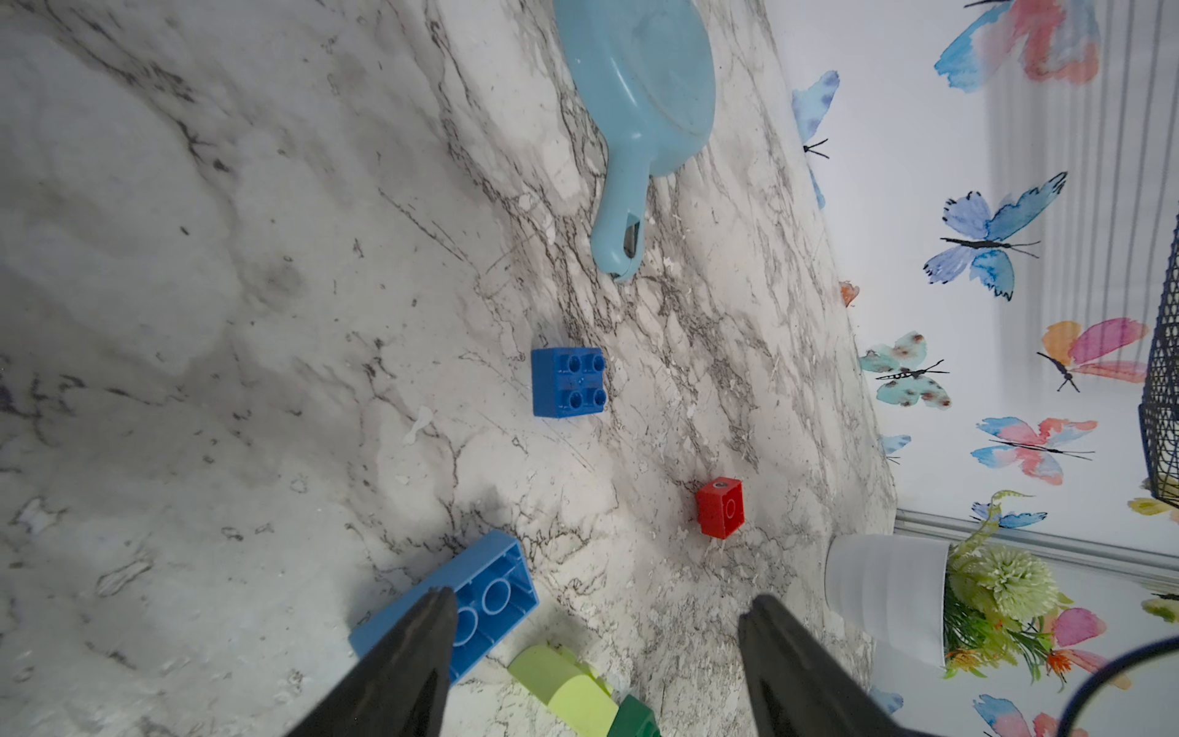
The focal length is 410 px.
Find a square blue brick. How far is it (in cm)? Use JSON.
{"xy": [567, 382], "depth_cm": 19.9}
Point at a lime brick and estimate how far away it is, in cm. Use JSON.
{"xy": [562, 683], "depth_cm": 18.0}
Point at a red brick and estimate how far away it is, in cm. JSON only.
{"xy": [719, 507], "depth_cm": 29.2}
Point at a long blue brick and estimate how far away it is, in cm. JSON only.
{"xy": [485, 593], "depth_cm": 16.3}
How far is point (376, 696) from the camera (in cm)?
6.6
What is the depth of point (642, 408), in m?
0.266
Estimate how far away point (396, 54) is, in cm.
16.3
